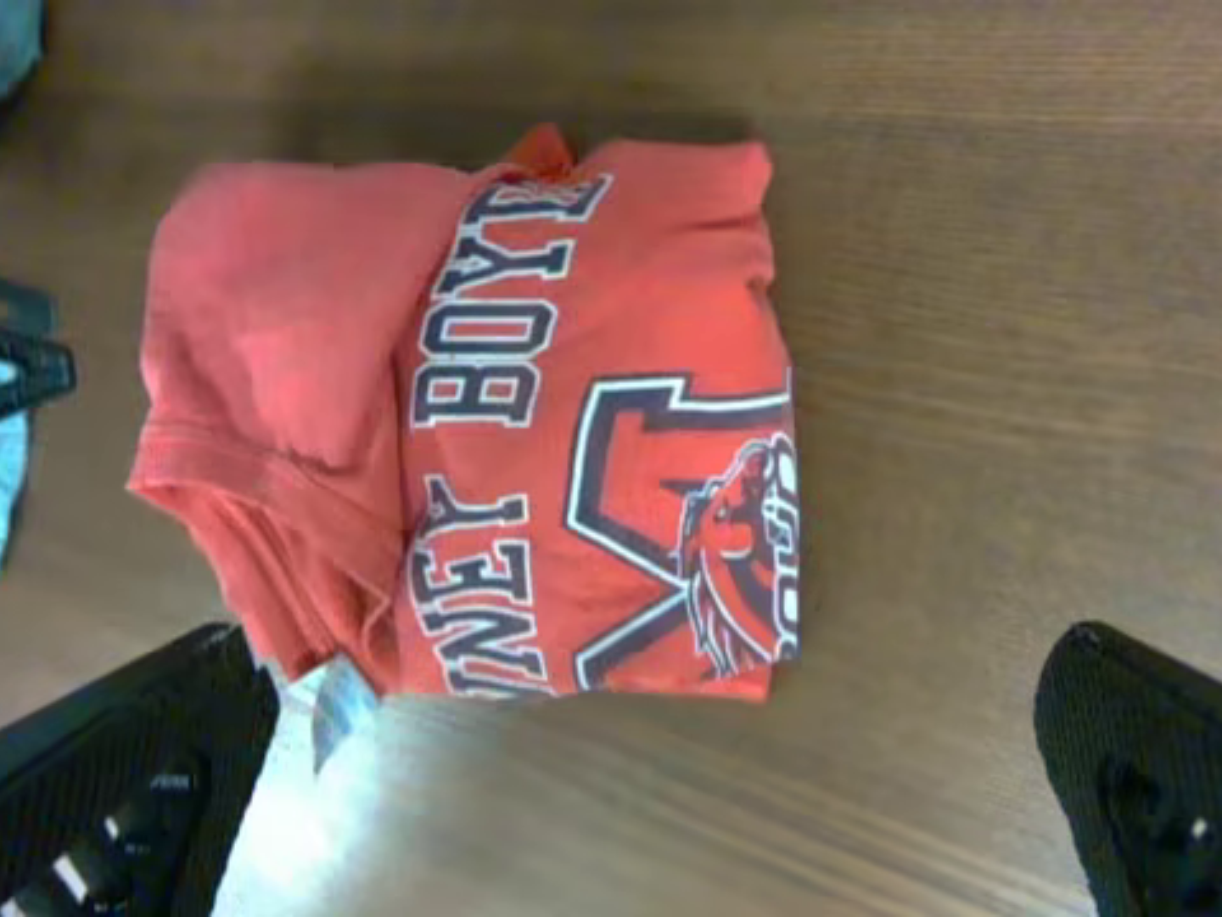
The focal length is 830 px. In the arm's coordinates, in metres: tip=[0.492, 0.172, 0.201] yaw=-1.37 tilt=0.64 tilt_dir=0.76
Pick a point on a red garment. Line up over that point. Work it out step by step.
Red garment: at (464, 459)
Going straight down, the gripper lands at: (874, 613)
Offset right in the image ~ -0.113 m
Offset up in the image ~ 0.050 m
Image right, in the arm's axes = (cos(yaw), sin(yaw)) = (cos(-1.37), sin(-1.37)) = (0.199, -0.980)
Image up, in the arm's axes = (-sin(yaw), cos(yaw)) = (0.980, 0.199)
Move = offset right * image right + offset up * image up = -0.113 * (0.199, -0.980) + 0.050 * (0.980, 0.199) = (0.027, 0.121) m
Goal = tip + move = (0.492, 0.172) + (0.027, 0.121) = (0.519, 0.293) m
Distance to move = sqrt(0.027**2 + 0.121**2) = 0.124 m
Lined up before the move (within 0.02 m)? 0.124 >= 0.02, so no
